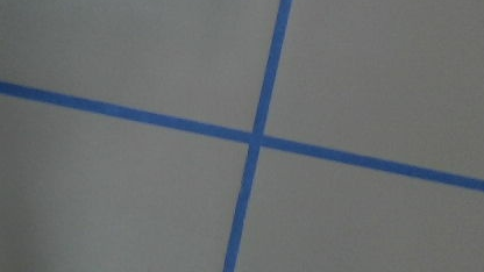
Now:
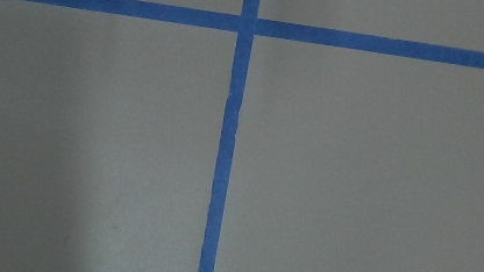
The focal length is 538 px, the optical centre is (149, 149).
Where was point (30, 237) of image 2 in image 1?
[53, 249]
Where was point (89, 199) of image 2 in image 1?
[103, 217]
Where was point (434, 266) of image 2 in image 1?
out of view
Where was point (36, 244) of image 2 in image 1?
[58, 255]
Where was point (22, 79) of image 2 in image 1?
[52, 117]
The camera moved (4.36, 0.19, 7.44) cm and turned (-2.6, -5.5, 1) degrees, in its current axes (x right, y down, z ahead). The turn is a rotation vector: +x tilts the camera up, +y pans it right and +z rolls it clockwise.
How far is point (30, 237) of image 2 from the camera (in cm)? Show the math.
In image 1: (53, 249)
Lens distortion: small
Without the rotation = (53, 249) rotated by (2.6, 5.5, -1) degrees = (108, 224)
Parallax in x = 108 − 30 = 78 px
Pixels from centre = 108 − 149 = -41 px
Depth = (focal length × move right − pixels from centre × move ahead) ÷ parallax = (538 × 4.36 − (-41) × 7.44) ÷ 78 = (2345.68 − (-305.04)) ÷ 78 = 2650.72 ÷ 78 = 34.0 cm
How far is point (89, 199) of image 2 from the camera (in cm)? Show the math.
In image 1: (103, 217)
Lens distortion: small
Without the rotation = (103, 217) rotated by (2.6, 5.5, -1) degrees = (156, 192)
Parallax in x = 156 − 89 = 67 px
Pixels from centre = 156 − 149 = 7 px
Depth = (focal length × move right − pixels from centre × move ahead) ÷ parallax = (538 × 4.36 − 7 × 7.44) ÷ 67 = (2345.68 − 52.08) ÷ 67 = 2293.6 ÷ 67 = 34.2 cm
